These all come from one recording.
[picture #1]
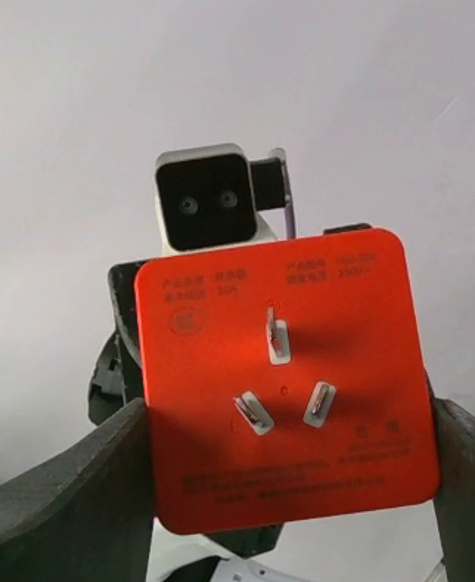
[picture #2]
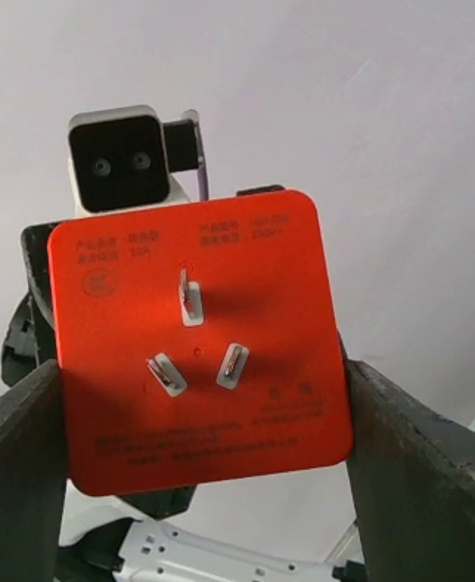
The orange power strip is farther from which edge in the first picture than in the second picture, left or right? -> Left.
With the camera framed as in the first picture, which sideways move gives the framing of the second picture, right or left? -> Right.
